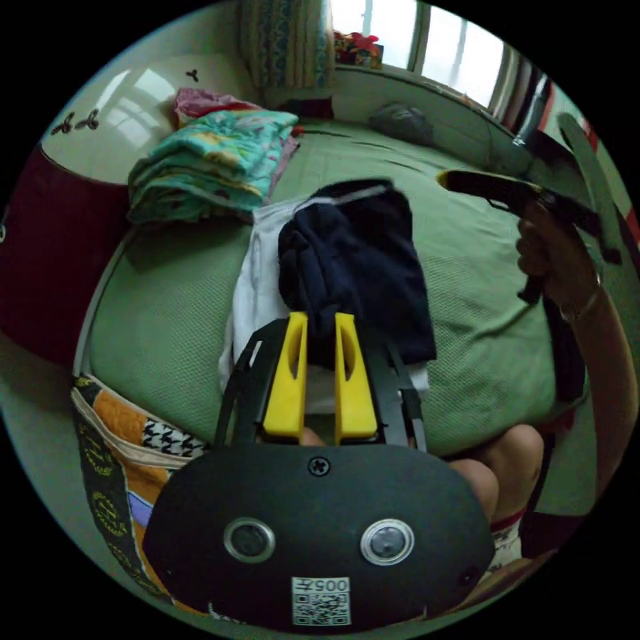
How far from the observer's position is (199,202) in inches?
13.32

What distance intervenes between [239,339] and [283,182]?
577mm

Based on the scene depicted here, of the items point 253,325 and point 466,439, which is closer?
point 253,325

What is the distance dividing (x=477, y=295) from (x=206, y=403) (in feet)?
2.166

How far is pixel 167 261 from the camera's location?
0.377 meters

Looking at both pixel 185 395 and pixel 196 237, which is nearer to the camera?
pixel 185 395

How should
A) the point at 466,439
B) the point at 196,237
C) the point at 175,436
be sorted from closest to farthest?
1. the point at 175,436
2. the point at 466,439
3. the point at 196,237

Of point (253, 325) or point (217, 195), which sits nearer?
point (253, 325)

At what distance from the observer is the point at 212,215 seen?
42.6cm

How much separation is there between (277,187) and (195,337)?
0.527 metres

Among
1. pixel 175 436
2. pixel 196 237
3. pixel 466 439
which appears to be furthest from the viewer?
pixel 196 237

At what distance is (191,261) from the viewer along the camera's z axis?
37.5cm

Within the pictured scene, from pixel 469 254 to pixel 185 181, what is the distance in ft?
2.552

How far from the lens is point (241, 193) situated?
362 millimetres

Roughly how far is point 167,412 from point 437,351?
1.818ft

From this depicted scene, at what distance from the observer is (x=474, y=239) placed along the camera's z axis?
466mm

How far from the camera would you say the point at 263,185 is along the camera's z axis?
38.5cm

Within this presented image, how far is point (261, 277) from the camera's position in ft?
0.968

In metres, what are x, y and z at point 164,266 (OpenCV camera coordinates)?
(-0.415, -0.156, 0.371)

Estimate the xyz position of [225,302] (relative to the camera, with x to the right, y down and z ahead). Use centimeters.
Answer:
(-19.3, -4.7, 34.2)

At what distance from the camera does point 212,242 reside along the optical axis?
397mm

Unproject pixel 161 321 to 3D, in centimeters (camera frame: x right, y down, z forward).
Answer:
(-35.3, -0.9, 32.0)

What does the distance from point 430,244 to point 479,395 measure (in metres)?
0.398
